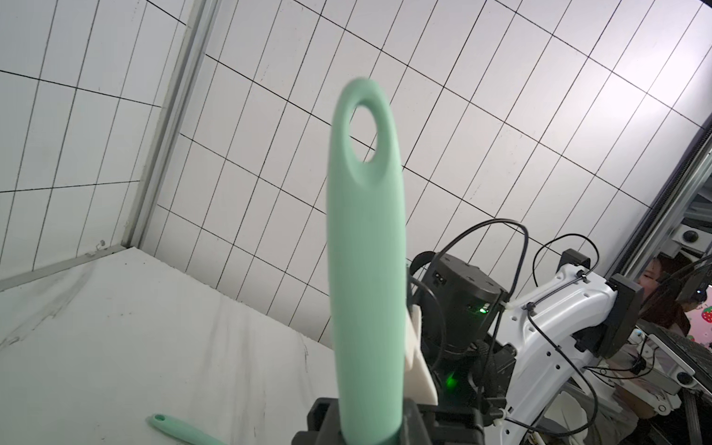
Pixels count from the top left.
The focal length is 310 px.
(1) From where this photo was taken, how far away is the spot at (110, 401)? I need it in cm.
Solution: I'd say 41.1cm.
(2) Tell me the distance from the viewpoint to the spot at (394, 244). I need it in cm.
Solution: Roughly 6.0cm.
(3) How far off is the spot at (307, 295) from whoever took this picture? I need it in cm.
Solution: About 74.3cm.
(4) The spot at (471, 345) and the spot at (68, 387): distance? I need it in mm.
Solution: approx 486mm
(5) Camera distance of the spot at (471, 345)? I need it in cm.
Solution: About 26.9cm.
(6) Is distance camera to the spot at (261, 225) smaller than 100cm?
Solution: Yes
